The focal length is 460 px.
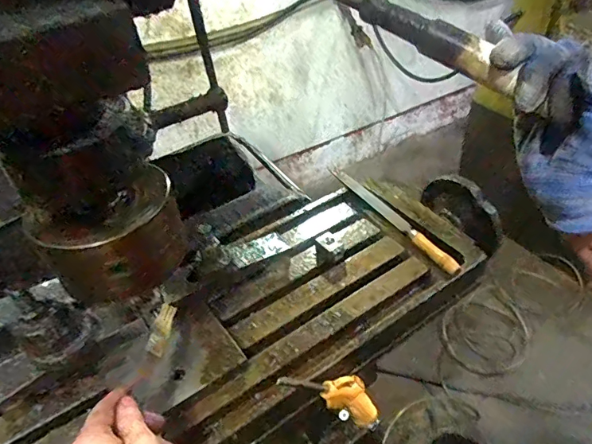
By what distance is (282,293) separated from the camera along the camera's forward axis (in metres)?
0.576

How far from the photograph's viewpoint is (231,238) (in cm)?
65.3

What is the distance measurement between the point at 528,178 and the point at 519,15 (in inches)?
63.34

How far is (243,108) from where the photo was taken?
178.3cm

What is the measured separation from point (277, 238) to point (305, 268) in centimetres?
5.3

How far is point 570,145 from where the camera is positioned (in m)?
0.265

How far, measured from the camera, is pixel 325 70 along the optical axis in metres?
1.884

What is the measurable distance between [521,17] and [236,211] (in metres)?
1.478

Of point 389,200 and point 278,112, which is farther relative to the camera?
point 278,112

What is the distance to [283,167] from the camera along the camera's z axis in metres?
2.040

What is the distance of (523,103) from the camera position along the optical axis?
0.885ft

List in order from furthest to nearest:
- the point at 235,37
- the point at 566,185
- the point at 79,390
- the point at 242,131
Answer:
1. the point at 242,131
2. the point at 235,37
3. the point at 79,390
4. the point at 566,185

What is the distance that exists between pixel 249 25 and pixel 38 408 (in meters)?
1.436

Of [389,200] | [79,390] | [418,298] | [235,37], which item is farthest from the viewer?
[235,37]

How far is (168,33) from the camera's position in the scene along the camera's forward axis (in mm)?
1498

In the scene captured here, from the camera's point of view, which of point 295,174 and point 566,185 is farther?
point 295,174

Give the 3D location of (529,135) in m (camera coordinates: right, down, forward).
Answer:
(0.158, -0.058, 0.302)

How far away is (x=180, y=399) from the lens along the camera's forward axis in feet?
1.510

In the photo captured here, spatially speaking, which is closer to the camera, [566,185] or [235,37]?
[566,185]

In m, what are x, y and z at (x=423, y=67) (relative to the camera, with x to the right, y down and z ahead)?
(0.598, -0.725, 2.120)

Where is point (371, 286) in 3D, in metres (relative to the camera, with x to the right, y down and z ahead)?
(0.093, 0.080, 0.562)

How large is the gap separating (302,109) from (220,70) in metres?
0.418

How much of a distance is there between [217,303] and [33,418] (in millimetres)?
214
